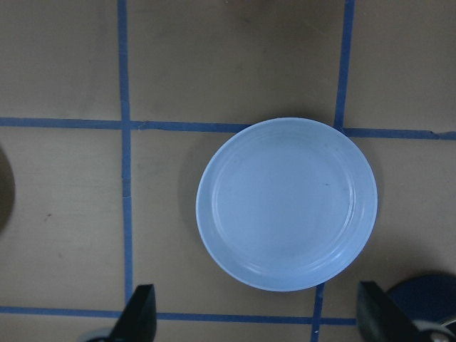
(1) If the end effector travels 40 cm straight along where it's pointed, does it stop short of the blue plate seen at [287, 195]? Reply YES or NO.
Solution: NO
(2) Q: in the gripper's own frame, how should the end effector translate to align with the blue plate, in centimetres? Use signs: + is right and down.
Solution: +5.5, -0.4
